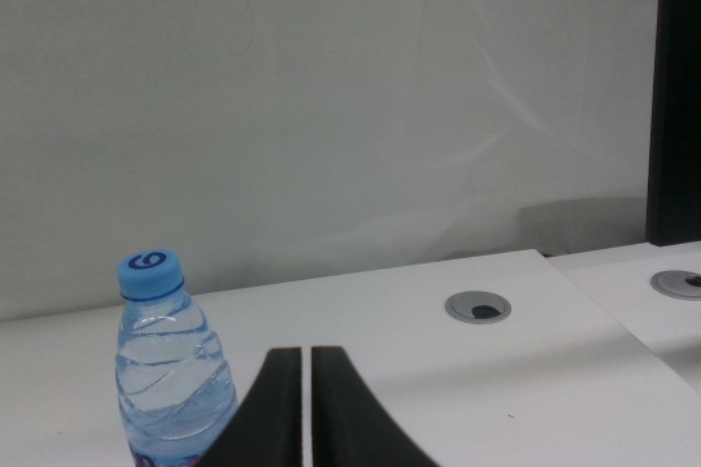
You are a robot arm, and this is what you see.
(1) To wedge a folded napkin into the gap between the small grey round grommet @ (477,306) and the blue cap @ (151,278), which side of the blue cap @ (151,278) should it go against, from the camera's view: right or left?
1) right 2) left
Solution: 1
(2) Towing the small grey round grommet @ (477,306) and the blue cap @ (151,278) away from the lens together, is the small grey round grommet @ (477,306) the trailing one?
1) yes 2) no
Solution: 2
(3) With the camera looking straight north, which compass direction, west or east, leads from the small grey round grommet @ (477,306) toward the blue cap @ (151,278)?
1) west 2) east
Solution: 1
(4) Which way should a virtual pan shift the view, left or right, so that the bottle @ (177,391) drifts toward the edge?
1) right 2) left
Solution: 1
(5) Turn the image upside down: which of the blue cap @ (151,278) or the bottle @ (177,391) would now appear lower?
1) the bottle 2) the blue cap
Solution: 2
